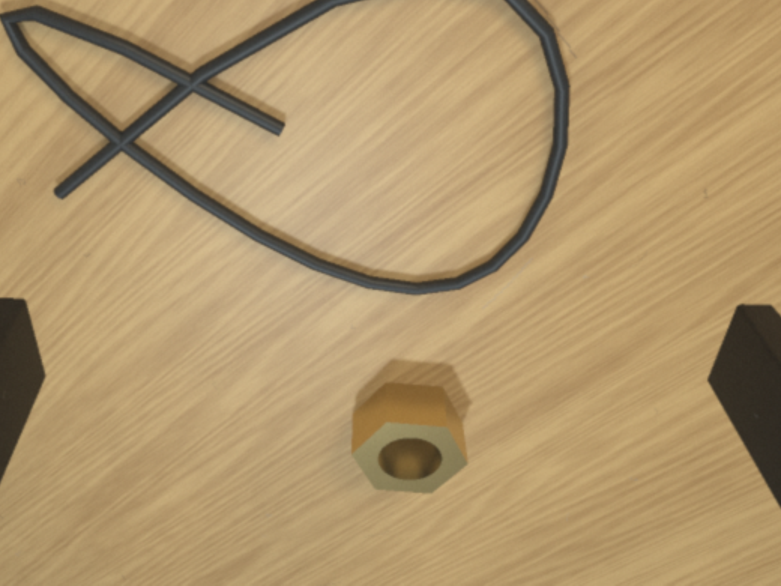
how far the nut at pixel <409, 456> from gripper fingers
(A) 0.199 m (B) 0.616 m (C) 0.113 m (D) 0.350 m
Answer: A
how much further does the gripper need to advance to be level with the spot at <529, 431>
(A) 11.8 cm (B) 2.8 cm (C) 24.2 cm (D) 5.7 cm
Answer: A
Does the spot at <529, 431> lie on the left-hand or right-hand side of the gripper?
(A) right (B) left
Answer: A
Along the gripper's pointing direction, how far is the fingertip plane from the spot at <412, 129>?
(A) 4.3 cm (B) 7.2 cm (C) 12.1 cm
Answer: C
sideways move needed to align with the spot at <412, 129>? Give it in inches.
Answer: 0.7 in to the right
